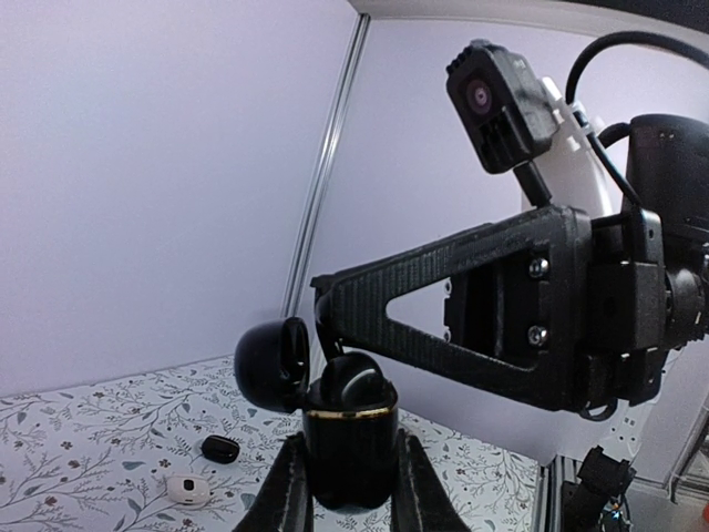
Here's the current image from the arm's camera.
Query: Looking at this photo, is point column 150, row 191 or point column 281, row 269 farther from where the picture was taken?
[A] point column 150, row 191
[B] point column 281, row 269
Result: B
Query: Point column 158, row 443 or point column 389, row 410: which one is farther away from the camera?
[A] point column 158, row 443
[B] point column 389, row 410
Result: A
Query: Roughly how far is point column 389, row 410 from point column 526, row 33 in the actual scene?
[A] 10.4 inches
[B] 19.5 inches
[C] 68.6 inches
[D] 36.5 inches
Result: D
